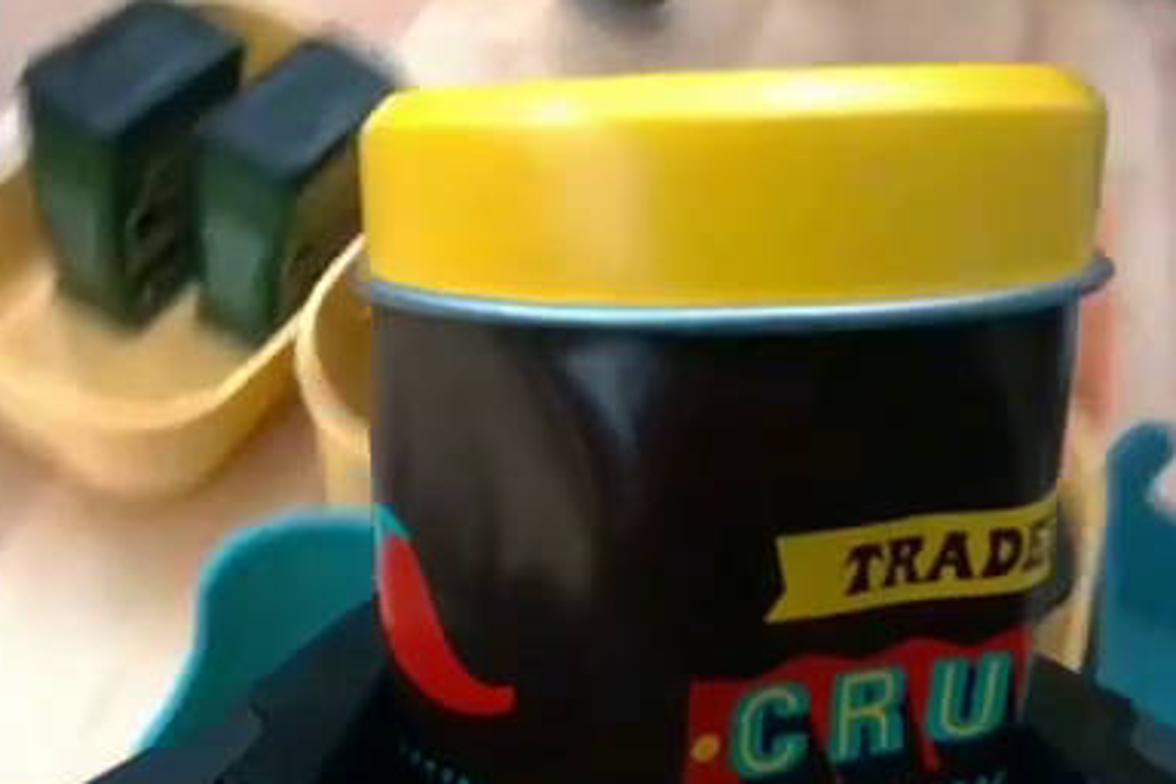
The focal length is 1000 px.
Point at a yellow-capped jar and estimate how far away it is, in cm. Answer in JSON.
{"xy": [742, 503], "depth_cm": 6.0}
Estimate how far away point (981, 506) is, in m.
0.062
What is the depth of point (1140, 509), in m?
0.315
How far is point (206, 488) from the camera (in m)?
0.287
